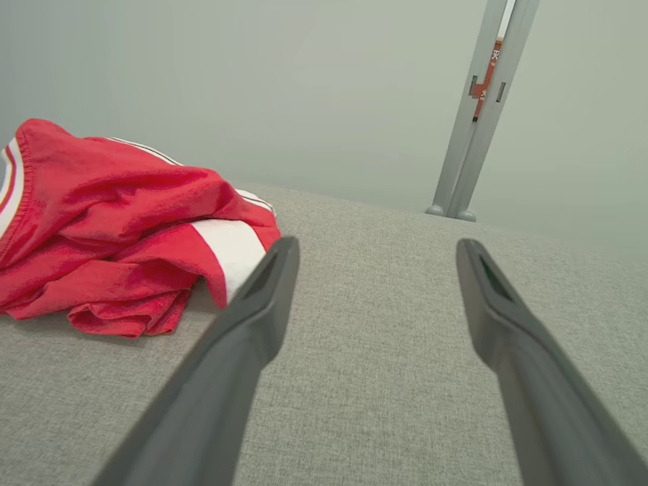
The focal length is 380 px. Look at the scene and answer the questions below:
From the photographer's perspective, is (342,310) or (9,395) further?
(342,310)

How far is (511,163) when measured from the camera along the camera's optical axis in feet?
2.319

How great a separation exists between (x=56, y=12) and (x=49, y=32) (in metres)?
0.040

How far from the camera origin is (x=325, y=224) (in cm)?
40.4

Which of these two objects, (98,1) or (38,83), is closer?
(98,1)

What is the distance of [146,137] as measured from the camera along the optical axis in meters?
0.786

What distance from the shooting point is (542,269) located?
0.372 meters

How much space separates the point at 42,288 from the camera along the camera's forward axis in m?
0.270

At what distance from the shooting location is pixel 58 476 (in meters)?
0.196

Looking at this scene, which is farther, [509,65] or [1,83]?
[1,83]

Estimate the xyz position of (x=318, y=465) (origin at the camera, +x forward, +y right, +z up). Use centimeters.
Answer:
(20.5, -0.3, -11.8)

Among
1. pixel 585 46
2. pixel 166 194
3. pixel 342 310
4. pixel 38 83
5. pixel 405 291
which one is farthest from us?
pixel 38 83

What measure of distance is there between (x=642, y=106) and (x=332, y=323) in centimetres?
72.4

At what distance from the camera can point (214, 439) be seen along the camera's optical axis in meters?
0.065

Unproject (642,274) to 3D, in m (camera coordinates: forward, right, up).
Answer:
(0.398, 0.366, -0.037)

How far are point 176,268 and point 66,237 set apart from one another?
0.248 ft

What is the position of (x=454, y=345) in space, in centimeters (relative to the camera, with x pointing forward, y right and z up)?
(27.4, 9.6, -7.6)

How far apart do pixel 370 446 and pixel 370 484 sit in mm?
20

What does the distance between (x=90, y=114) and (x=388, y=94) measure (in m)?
0.583

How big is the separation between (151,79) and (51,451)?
0.688m

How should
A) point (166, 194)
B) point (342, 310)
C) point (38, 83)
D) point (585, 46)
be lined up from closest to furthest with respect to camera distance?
point (166, 194), point (342, 310), point (585, 46), point (38, 83)

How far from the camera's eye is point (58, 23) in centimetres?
69.4

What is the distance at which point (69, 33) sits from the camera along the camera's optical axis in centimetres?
70.2
